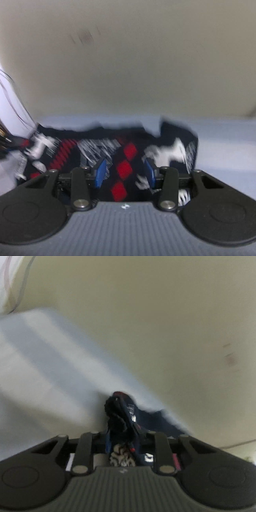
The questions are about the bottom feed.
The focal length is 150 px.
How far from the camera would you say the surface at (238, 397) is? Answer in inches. 12.7 inches
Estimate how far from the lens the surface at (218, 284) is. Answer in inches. 7.0 inches
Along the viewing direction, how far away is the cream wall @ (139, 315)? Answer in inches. 9.5 inches
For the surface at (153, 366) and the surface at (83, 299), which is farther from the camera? The surface at (153, 366)
